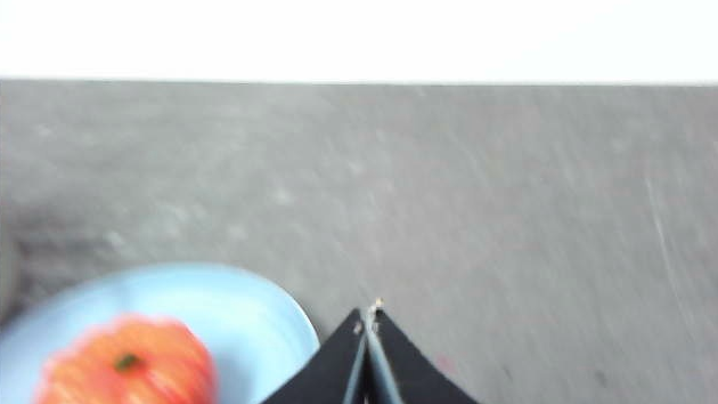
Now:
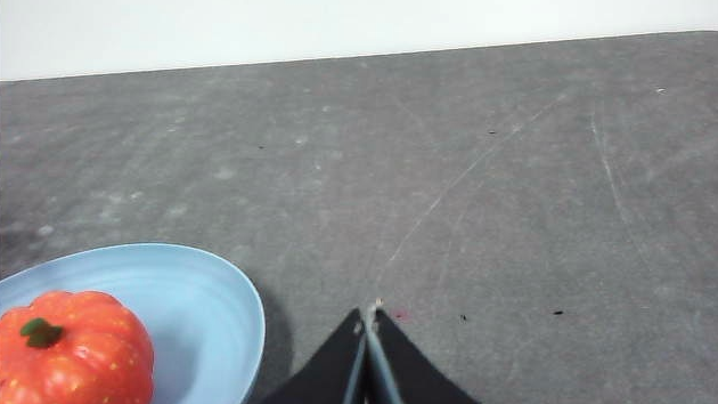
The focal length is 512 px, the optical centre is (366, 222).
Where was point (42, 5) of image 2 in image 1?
[121, 13]
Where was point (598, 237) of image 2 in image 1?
[646, 302]
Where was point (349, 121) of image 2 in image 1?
[403, 152]
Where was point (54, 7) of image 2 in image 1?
[131, 16]
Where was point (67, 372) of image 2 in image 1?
[147, 395]
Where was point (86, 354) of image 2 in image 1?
[160, 381]
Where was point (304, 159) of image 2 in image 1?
[359, 188]
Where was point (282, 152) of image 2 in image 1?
[337, 179]
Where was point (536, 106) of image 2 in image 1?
[590, 154]
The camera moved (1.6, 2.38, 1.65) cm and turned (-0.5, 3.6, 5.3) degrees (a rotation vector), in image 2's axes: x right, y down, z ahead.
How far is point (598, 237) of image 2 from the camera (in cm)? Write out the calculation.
Match in image 1: (646, 302)
Lens distortion: small
Without the rotation = (646, 302) rotated by (0.5, -3.6, -5.3) degrees = (611, 271)
Disparity in y = 271 − 237 = 34 px
Pixels from centre = 271 − 222 = 49 px
Depth = (focal length × move down − pixels from centre × move ahead) ÷ disparity = (512 × 2.38 − 49 × 1.65) ÷ 34 = (1218.56 − 80.85) ÷ 34 = 1137.71 ÷ 34 = 33.5 cm
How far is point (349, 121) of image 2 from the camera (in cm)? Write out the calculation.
Match in image 1: (403, 152)
Lens distortion: small
Without the rotation = (403, 152) rotated by (0.5, -3.6, -5.3) degrees = (364, 146)
Disparity in y = 146 − 121 = 25 px
Pixels from centre = 146 − 222 = -76 px
Depth = (focal length × move down − pixels from centre × move ahead) ÷ disparity = (512 × 2.38 − (-76) × 1.65) ÷ 25 = (1218.56 − (-125.4)) ÷ 25 = 1343.96 ÷ 25 = 53.8 cm
